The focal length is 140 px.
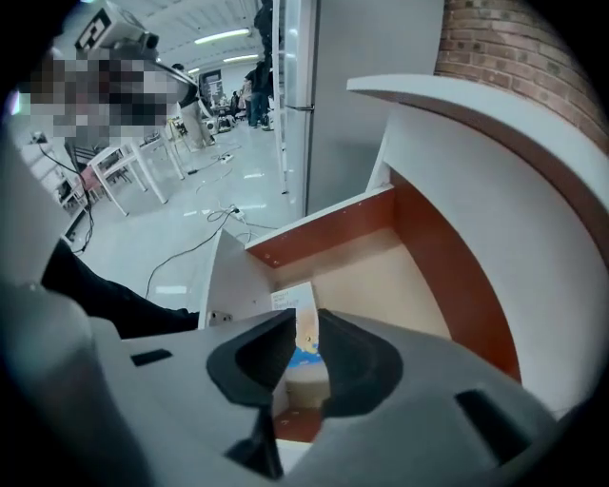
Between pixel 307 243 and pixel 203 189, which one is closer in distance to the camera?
pixel 307 243

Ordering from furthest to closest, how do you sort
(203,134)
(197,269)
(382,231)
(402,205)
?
(203,134) → (197,269) → (382,231) → (402,205)

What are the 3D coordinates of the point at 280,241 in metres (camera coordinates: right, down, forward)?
(-0.048, 0.003, 0.253)

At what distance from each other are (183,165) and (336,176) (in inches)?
101.68

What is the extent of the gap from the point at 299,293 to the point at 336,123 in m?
0.558

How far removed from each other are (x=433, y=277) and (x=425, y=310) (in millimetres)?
54

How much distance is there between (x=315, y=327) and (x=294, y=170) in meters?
0.626

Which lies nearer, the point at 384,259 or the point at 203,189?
the point at 384,259

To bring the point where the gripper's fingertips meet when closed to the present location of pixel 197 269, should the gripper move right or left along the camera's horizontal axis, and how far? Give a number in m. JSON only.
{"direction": "left", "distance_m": 0.679}

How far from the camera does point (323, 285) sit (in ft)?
0.875

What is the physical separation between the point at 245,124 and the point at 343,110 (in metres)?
4.935

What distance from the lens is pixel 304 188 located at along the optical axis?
0.629 m

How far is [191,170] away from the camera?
62.31 inches

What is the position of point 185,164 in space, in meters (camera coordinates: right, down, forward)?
(-2.007, -1.241, 1.780)

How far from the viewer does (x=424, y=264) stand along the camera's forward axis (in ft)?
0.631

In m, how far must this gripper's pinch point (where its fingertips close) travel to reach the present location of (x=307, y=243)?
0.173

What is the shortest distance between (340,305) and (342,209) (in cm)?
16.4

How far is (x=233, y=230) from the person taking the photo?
947mm

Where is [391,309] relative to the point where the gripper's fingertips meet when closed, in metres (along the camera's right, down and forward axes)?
(0.142, 0.060, 0.091)

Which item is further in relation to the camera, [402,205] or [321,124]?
[321,124]

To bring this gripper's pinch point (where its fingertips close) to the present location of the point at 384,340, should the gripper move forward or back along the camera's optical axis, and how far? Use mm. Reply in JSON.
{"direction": "back", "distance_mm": 51}

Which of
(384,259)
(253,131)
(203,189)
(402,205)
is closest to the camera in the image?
(402,205)

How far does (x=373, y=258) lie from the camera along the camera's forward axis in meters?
0.256

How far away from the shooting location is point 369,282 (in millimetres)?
236

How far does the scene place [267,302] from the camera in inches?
9.91

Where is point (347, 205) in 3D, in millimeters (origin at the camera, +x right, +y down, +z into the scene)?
(64, -52, 216)

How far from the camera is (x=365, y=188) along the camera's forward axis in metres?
0.696
